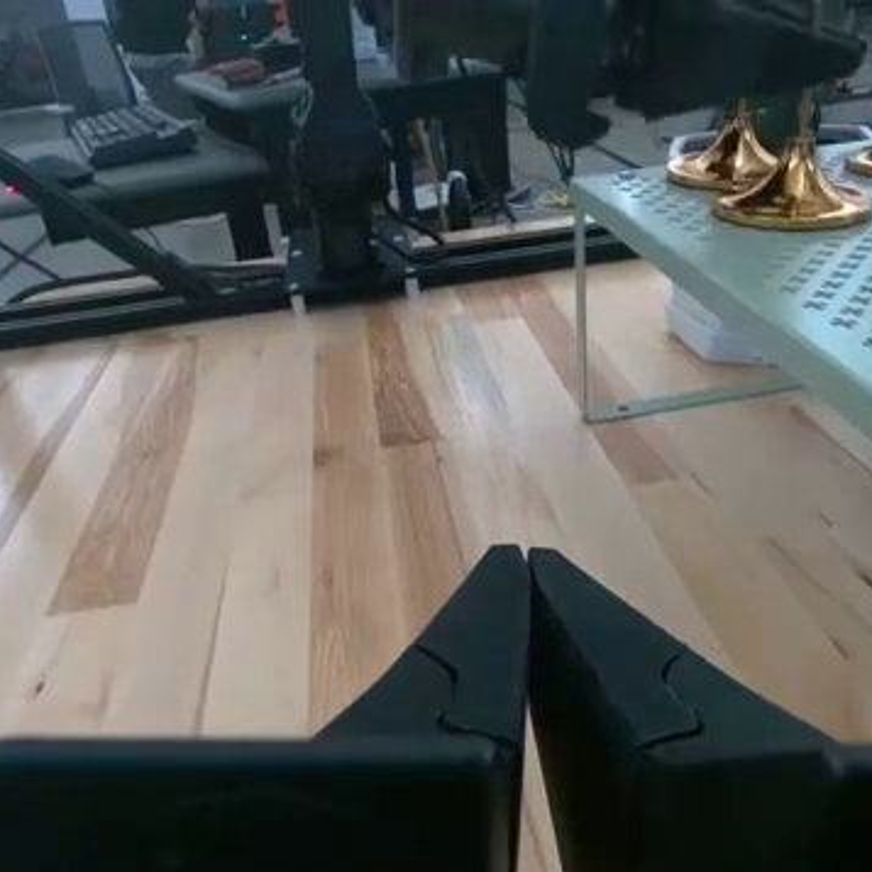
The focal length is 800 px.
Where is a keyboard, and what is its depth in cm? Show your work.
Position in the image: (125, 135)
Edges: (76, 145), (187, 124)
Apparent span = √((187 − 76)² + (145 − 124)²) = 113 px
Real span ≈ 16.1 cm
Depth = focal length × real span ÷ apparent span = 800 × 16.1 ÷ 113 = 114.0 cm
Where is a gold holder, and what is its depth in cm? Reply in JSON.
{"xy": [733, 162], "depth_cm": 38.5}
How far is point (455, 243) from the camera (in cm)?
80.2
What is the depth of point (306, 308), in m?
0.735
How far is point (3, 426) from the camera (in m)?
0.584
